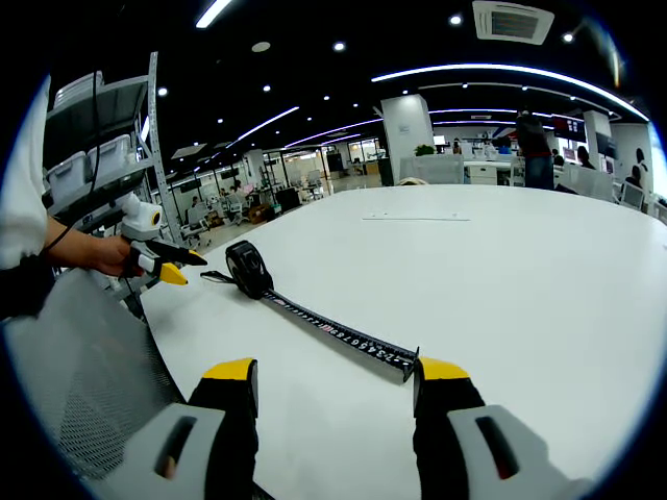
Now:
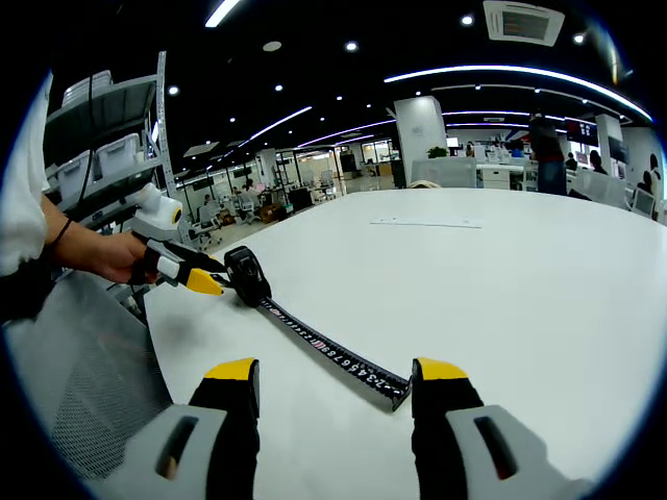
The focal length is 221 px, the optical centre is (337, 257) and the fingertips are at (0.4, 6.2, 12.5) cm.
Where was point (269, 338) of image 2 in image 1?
[275, 326]
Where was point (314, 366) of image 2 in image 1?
[321, 348]
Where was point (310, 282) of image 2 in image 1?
[310, 274]
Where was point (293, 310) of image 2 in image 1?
[297, 300]
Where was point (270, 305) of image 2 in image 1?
[273, 296]
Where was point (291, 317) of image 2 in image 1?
[296, 305]
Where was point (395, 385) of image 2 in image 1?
[404, 358]
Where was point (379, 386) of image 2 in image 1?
[389, 360]
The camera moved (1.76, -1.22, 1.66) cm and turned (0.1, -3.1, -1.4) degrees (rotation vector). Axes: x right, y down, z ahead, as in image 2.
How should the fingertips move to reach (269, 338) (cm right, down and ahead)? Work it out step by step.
Same point in image 1: (275, 326)
Lens distortion: too large to triangulate
Depth ≈ 24.8 cm
Right of the camera ≈ -8.3 cm
Down from the camera ≈ 9.8 cm
From the fingertips = (right, down, depth) - fingertips = (-8.3, 9.8, 24.8) - (0.4, 6.2, 12.5) = (-8.7, 3.6, 12.3) cm
Between the fingers? no
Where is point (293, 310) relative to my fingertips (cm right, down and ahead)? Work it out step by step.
Same point in image 1: (297, 300)
Lens distortion: small
With the camera's turn undone = (297, 300) rotated by (-0.1, 3.1, 1.4) degrees = (308, 299)
Shift in x = 308 - 293 = 15 px
Pixels from centre = 308 - 337 = -29 px
Depth = (focal length * move right - pixels from centre * move ahead) / shift = (221 * 1.76 - (-29) * 1.66) / 15 = (388.96 - (-48.14)) / 15 = 437.1 / 15 = 29.1 cm
Right of the camera ≈ -6.0 cm
Down from the camera ≈ 7.2 cm
From the fingertips = (right, down, depth) - fingertips = (-6.0, 7.2, 29.1) - (0.4, 6.2, 12.5) = (-6.4, 1.0, 16.6) cm
Between the fingers? no
